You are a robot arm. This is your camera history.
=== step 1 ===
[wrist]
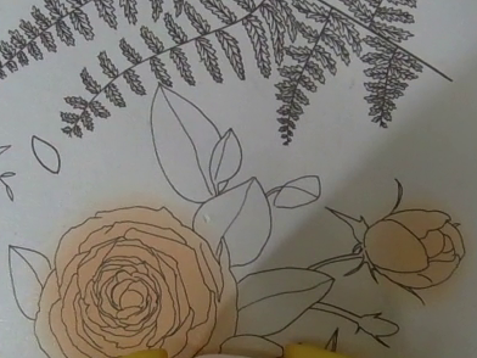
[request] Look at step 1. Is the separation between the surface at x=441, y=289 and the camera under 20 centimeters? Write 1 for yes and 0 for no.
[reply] 1
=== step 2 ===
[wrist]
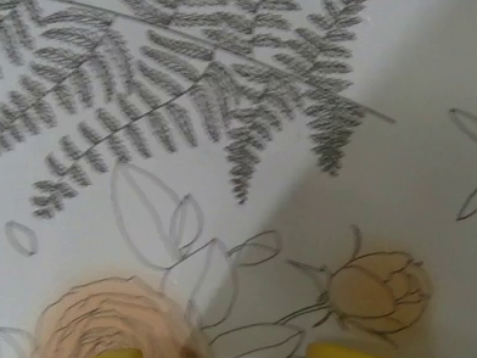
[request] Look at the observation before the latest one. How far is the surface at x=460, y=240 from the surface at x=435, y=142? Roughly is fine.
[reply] 2 centimeters.
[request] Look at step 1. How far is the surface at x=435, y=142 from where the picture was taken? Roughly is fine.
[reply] 10 centimeters.
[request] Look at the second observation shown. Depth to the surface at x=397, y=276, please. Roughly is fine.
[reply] 9 centimeters.
